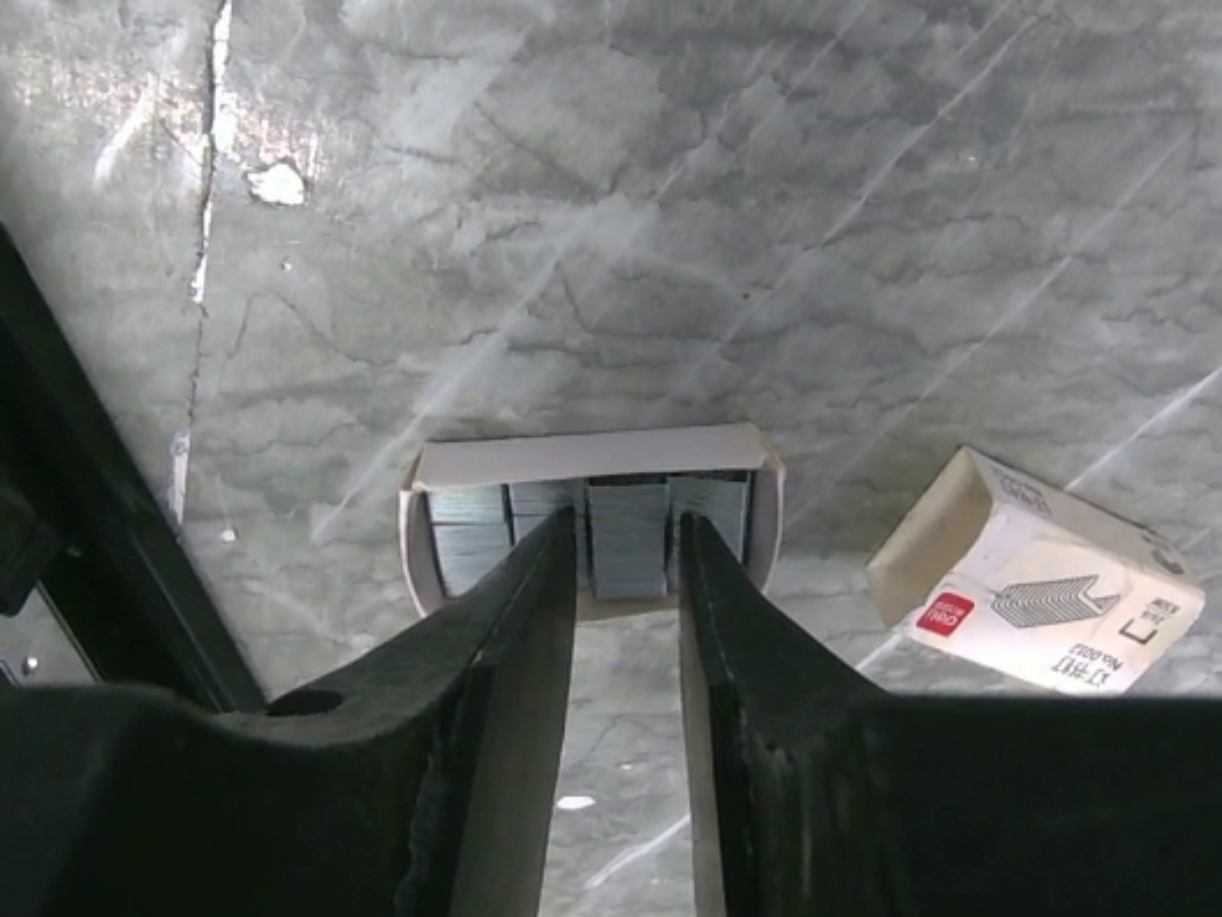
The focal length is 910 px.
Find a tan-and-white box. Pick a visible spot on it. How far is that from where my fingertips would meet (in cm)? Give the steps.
Where the fingertips would meet: at (622, 534), depth ≈ 14.9 cm
Tan-and-white box: at (1017, 577), depth ≈ 15.7 cm
Ahead = object depth - fingertip depth = 15.7 - 14.9 = 0.8 cm
Right of the fingertips ≈ 6.8 cm
Down from the fingertips ≈ 0.9 cm
Total distance = √(ahead² + right² + down²) = √(0.8² + 6.8² + 0.9²) = 6.9 cm
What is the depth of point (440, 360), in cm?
13.8
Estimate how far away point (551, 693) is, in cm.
13.2
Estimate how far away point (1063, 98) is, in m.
0.13
